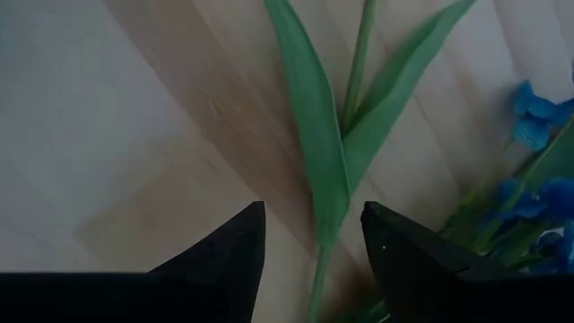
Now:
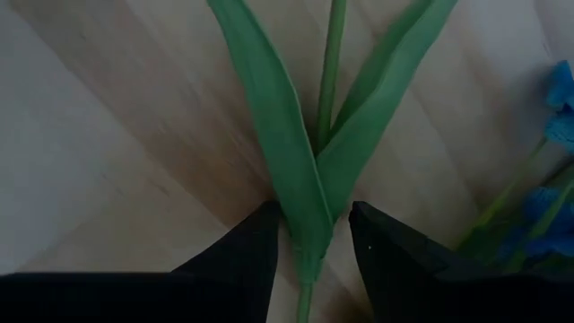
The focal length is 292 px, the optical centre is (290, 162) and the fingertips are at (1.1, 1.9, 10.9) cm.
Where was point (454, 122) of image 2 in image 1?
[444, 122]
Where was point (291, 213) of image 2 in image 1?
[317, 186]
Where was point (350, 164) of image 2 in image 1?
[367, 148]
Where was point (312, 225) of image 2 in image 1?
[334, 198]
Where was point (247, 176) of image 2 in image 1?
[279, 155]
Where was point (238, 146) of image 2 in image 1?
[274, 131]
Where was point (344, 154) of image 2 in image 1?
[363, 139]
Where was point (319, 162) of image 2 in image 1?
[346, 148]
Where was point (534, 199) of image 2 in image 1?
[504, 186]
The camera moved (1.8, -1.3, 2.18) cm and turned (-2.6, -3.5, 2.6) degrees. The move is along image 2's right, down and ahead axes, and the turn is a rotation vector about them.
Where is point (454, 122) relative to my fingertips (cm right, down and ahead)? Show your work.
In image 1: (444, 122)
Lens distortion: small
Without the rotation = (444, 122) rotated by (2.6, 3.5, -2.6) degrees = (467, 99)
Disparity in y = 99 − 122 = -23 px
Pixels from centre = 99 − 162 = -63 px
Depth = (focal length × move down − pixels from centre × move ahead) ÷ disparity = (292 × (-1.3) − (-63) × 2.18) ÷ (-23) = (-379.6 − (-137.34)) ÷ (-23) = -242.26 ÷ (-23) = 10.5 cm
Right of the camera = (x − centre x) × depth ÷ focal length = (454 − 290) × 10.5 ÷ 292 = 5.9 cm
Down from the camera = (y − centre y) × depth ÷ focal length = (122 − 162) × 10.5 ÷ 292 = -1.4 cm
Offset = (right, down, depth) − fingertips = (5.9, -1.4, 10.5) − (1.1, 1.9, 10.9) = (4.8, -3.3, -0.4) cm
Is that point where the fingertips would close? no
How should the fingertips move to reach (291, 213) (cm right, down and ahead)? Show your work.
In image 1: (317, 186)
Lens distortion: small
Without the rotation = (317, 186) rotated by (2.6, 3.5, -2.6) degrees = (336, 171)
Disparity in x = 336 − 291 = 45 px
Pixels from centre = 336 − 290 = 46 px
Depth = (focal length × move right − pixels from centre × move ahead) ÷ disparity = (292 × 1.8 − 46 × 2.18) ÷ 45 = (525.6 − 100.28) ÷ 45 = 425.32 ÷ 45 = 9.5 cm
Right of the camera = (x − centre x) × depth ÷ focal length = (291 − 290) × 9.5 ÷ 292 = 0.0 cm
Down from the camera = (y − centre y) × depth ÷ focal length = (213 − 162) × 9.5 ÷ 292 = 1.7 cm
Offset = (right, down, depth) − fingertips = (0.0, 1.7, 9.5) − (1.1, 1.9, 10.9) = (-1.1, -0.2, -1.4) cm
Is that point where the fingertips would close? yes
